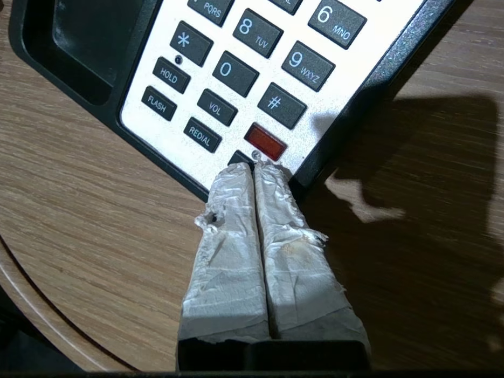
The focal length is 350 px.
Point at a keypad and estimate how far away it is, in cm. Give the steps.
Location: (247, 76)
Edges: (218, 62), (252, 85)
Apparent size = sqrt((252 - 218)^2 + (85 - 62)^2) = 41 px
Real size ≈ 1.4 cm
Depth = focal length * real size / apparent size = 350 * 1.4 / 41 = 12.0 cm
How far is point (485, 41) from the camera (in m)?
0.118
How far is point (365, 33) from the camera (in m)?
0.096
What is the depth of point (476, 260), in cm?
13.4
